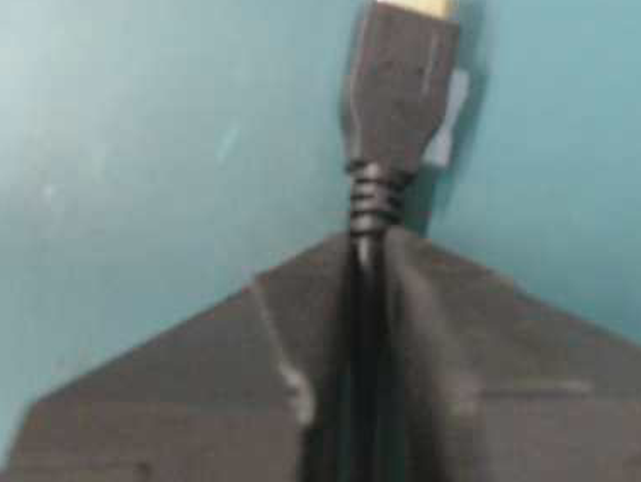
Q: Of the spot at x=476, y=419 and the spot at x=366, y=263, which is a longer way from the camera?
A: The spot at x=366, y=263.
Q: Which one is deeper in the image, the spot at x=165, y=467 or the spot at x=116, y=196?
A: The spot at x=116, y=196.
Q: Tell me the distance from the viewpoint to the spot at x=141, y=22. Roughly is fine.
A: Approx. 167 mm.
